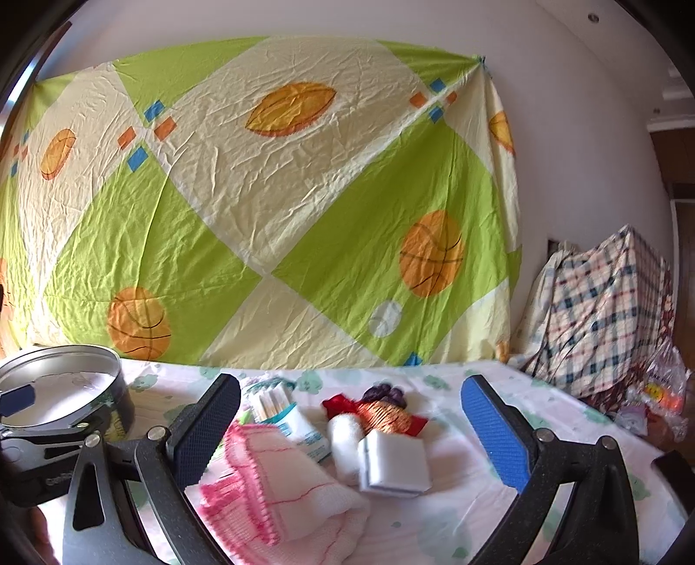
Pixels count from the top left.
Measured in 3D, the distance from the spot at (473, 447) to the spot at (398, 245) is 35 cm.
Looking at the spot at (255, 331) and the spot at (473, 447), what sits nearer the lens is the spot at (473, 447).
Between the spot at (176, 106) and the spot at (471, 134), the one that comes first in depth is the spot at (176, 106).
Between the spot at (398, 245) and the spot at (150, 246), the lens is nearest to the spot at (150, 246).
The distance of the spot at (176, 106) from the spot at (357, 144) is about 35 cm.
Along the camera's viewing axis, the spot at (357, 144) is 41 cm out.
